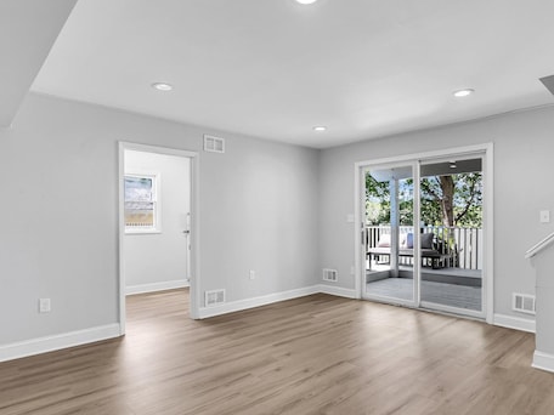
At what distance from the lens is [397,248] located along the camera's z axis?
18.5ft

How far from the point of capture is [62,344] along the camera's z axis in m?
3.74

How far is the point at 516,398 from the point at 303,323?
2.39 m

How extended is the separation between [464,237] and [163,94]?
4.03 metres

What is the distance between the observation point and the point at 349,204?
5971 mm

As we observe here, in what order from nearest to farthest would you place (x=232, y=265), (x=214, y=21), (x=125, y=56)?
(x=214, y=21) → (x=125, y=56) → (x=232, y=265)

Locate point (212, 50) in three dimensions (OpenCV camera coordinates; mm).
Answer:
(-444, -1082, 2701)

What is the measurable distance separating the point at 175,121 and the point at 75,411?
10.5 feet

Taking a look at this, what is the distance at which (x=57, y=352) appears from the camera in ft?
11.9

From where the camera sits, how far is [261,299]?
5.53 metres

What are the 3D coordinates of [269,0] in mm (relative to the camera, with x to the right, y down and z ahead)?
(-39, -1099, 2077)

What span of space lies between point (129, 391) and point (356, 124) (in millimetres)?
3685

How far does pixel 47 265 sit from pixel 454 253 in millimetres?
4831

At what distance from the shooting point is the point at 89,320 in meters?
3.94

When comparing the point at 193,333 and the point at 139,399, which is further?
the point at 193,333

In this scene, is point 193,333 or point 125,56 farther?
point 193,333

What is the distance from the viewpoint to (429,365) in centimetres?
312

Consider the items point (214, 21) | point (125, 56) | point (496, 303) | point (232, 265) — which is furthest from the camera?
point (232, 265)

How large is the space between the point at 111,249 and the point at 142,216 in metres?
2.74

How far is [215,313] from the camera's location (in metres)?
4.98

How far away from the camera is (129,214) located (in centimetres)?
661

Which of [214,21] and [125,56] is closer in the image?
[214,21]

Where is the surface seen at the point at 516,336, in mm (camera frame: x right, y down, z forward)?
(2497, 1346, 3868)
